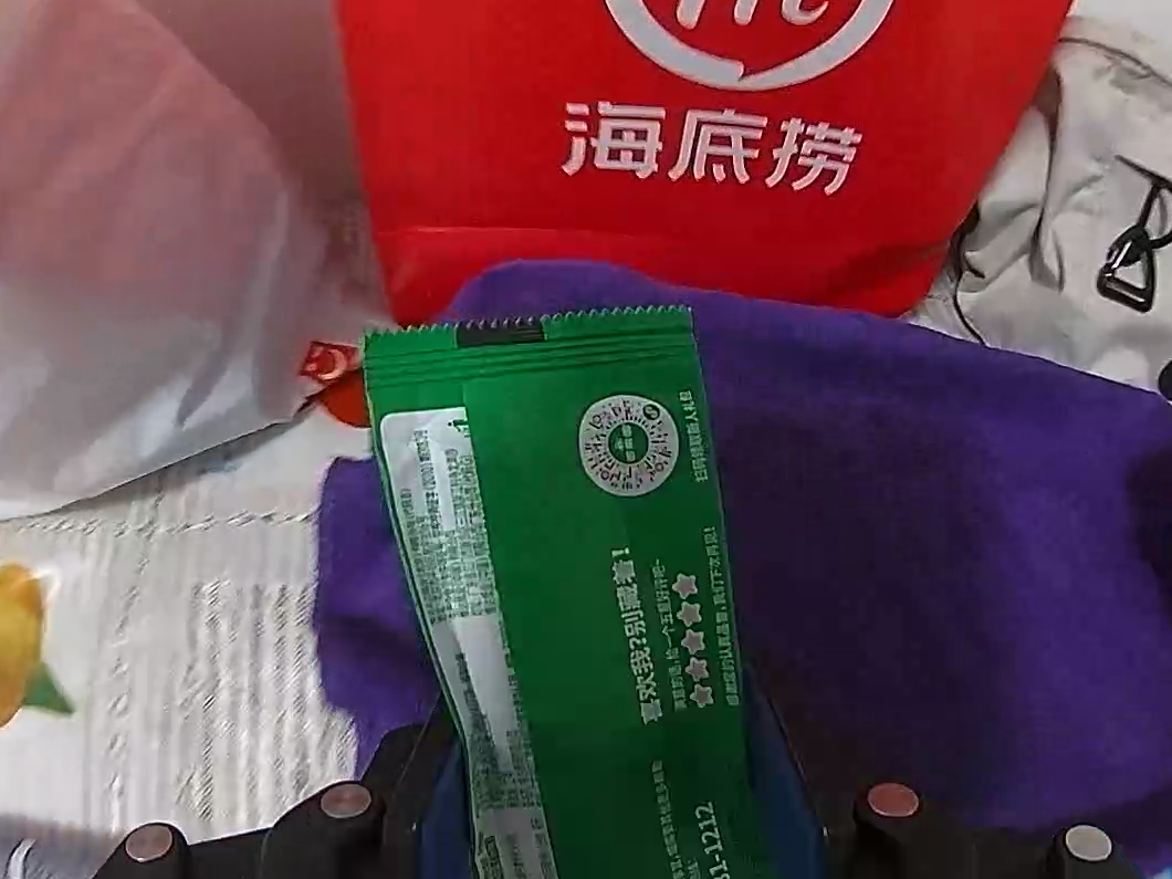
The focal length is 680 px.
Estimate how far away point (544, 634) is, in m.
0.096
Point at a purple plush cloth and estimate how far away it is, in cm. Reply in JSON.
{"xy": [961, 572], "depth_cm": 22.5}
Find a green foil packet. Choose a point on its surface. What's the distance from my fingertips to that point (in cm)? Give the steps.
Where the fingertips would meet: at (616, 676), depth: about 13.1 cm
Green foil packet: at (579, 649), depth: about 9.8 cm
Ahead = object depth - fingertip depth = 9.8 - 13.1 = -3.3 cm
Right of the fingertips: about -0.5 cm
Down from the fingertips: about -1.3 cm
Distance = sqrt(ahead^2 + right^2 + down^2) = sqrt((-3.3)^2 + (-0.5)^2 + (-1.3)^2) = 3.6 cm
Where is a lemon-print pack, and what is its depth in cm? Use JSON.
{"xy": [76, 649], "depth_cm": 17.3}
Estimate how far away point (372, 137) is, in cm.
17.9
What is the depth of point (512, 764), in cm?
9.4
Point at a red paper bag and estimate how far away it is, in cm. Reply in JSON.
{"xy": [684, 8], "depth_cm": 14.9}
